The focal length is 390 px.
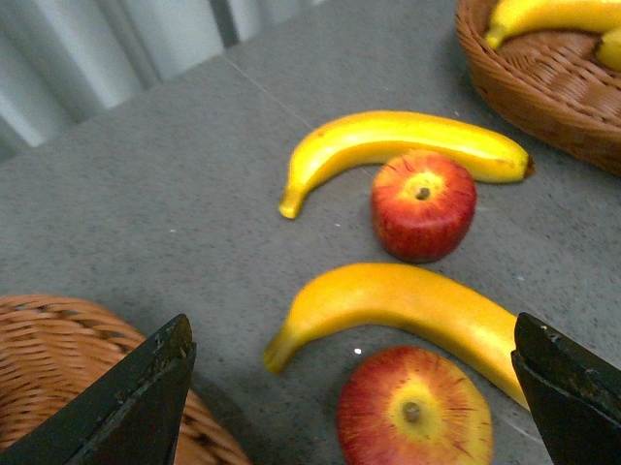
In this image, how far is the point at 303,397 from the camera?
0.23 metres

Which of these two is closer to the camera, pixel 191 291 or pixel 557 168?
pixel 191 291

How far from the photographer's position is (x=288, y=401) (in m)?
0.23

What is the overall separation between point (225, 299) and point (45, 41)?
0.33 metres

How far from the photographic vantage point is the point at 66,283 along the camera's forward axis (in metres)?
0.30

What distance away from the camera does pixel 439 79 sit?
0.39 meters

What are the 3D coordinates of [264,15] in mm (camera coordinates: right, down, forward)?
(-58, -280, 483)

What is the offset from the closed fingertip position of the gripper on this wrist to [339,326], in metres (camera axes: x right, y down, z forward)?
(0.009, 0.033, 0.136)

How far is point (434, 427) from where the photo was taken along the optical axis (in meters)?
0.16

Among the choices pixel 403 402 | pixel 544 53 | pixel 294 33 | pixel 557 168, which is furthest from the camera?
pixel 294 33

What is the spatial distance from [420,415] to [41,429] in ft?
0.48

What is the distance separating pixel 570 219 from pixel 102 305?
348 mm

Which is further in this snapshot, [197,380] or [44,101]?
[44,101]

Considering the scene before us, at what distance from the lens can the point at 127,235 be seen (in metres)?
0.32

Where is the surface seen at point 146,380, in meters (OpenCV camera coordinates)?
(-0.032, 0.027, 0.074)

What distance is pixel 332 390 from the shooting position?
234 mm

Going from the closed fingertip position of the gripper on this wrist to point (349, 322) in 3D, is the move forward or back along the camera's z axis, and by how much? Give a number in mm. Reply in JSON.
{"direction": "forward", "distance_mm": 134}

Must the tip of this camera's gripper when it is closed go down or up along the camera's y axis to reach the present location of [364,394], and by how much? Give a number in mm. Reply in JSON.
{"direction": "down", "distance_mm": 49}

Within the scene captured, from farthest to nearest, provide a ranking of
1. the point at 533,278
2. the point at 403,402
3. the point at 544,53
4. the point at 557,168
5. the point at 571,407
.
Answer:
the point at 544,53 > the point at 557,168 > the point at 533,278 > the point at 403,402 > the point at 571,407

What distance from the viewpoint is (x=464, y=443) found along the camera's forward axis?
0.16 meters

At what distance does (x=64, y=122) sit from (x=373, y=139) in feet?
1.12

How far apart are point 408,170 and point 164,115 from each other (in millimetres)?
281

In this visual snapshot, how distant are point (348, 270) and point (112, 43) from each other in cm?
35.8

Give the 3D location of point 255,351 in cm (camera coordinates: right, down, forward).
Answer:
(-3.6, 7.4, 25.2)

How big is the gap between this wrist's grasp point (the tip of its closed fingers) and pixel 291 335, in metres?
0.14

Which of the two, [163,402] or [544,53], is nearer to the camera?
[163,402]

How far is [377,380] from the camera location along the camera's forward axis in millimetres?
176
